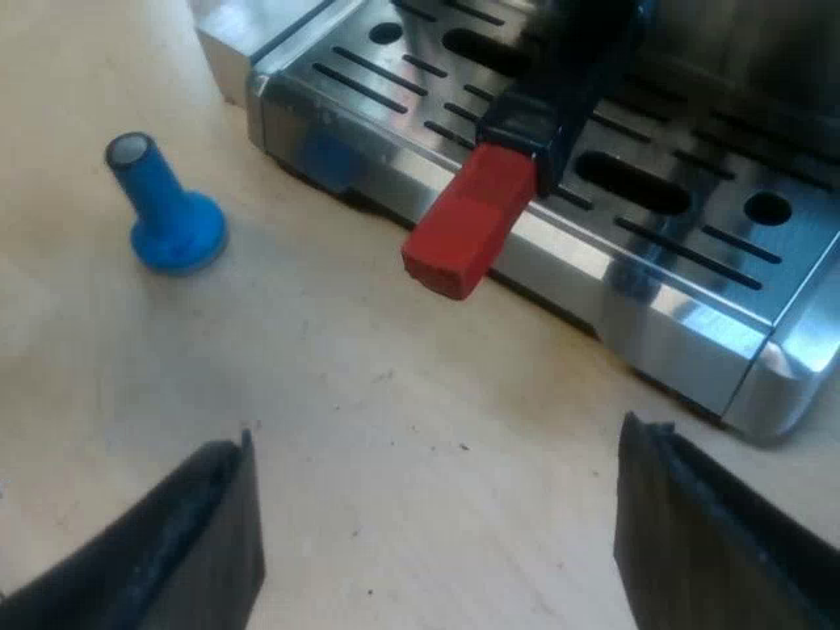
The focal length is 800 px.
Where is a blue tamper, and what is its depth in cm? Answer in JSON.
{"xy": [179, 230], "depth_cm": 42.0}
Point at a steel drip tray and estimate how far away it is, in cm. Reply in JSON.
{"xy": [684, 236], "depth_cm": 33.5}
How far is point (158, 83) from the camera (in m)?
0.522
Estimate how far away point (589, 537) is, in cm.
32.8
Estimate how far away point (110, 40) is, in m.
0.555
